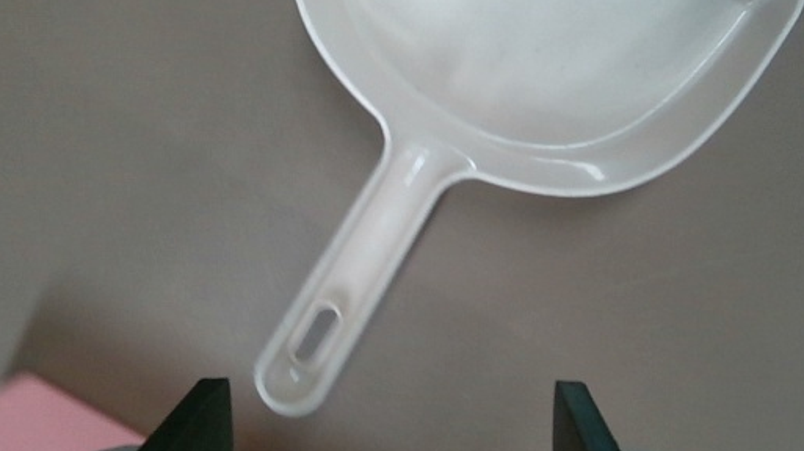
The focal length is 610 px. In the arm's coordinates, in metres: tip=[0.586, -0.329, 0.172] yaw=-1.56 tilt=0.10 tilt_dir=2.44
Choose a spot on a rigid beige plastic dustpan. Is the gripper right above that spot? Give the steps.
Rigid beige plastic dustpan: pixel (547, 27)
Where the gripper would land: (431, 252)
Gap right in the picture ≈ 0.062 m
Gap up in the picture ≈ 0.119 m
Picture right, in the arm's axes = (cos(yaw), sin(yaw)) = (cos(-1.56), sin(-1.56)) = (0.011, -1.000)
Picture up, in the arm's axes = (-sin(yaw), cos(yaw)) = (1.000, 0.011)
Move = gap right × picture right + gap up × picture up = 0.062 × (0.011, -1.000) + 0.119 × (1.000, 0.011) = (0.120, -0.061) m
Target = tip + move = (0.586, -0.329) + (0.120, -0.061) = (0.706, -0.390) m
Length of the move = √(0.120² + (-0.061)²) = 0.135 m
Lined up (within 0.02 m)? 0.135 ≥ 0.02, so no
